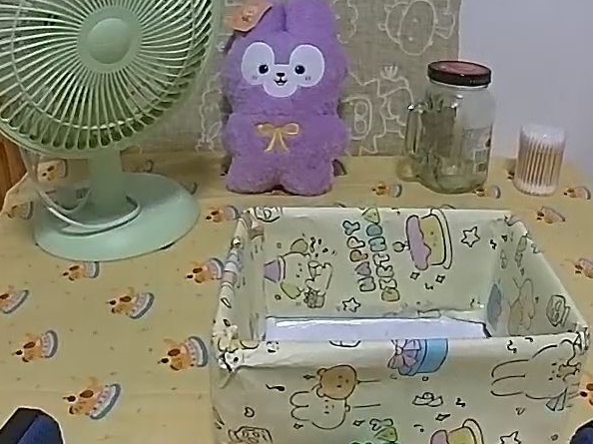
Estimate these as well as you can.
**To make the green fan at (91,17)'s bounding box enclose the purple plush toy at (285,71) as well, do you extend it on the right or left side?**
right

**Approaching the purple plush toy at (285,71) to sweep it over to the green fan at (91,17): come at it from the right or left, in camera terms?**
right

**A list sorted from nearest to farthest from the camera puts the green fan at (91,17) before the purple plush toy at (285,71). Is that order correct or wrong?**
correct

